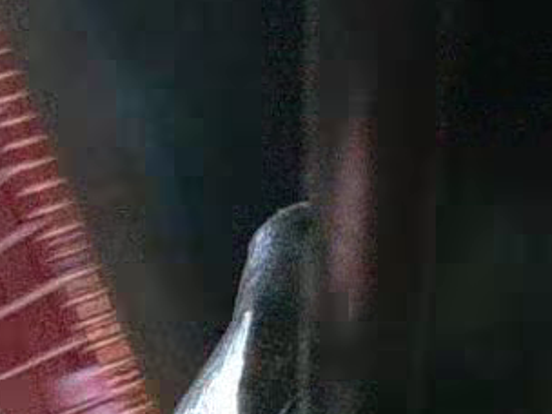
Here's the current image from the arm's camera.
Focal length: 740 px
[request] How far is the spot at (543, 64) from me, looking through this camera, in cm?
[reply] 4.3 centimeters
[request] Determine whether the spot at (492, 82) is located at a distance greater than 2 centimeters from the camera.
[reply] yes
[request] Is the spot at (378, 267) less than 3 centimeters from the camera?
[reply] no
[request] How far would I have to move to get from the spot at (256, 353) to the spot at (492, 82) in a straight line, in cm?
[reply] 3.8 centimeters
